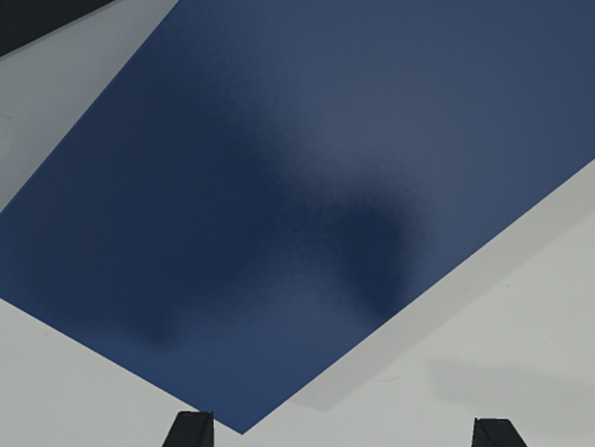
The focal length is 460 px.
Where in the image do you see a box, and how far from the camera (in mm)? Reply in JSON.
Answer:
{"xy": [308, 166], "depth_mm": 140}

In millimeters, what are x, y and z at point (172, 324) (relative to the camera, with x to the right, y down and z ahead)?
(-43, 35, 161)

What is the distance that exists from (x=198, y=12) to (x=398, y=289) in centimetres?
10.8

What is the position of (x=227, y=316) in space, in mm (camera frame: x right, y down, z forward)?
(-24, 33, 162)

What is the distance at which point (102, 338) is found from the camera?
161 mm

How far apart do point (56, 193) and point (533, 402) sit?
24.5 centimetres

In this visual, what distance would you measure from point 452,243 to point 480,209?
0.01 meters

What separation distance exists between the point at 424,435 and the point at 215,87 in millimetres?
210

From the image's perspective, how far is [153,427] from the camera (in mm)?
220

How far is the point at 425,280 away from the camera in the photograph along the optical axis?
6.43 inches

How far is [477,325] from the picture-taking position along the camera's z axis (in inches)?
8.34

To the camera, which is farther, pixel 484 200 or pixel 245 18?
pixel 484 200

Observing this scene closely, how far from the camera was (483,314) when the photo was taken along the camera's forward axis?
0.686ft

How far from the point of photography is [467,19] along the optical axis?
0.411 ft

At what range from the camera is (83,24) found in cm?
14.2

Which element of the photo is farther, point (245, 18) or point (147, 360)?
point (147, 360)

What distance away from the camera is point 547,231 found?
0.19 m
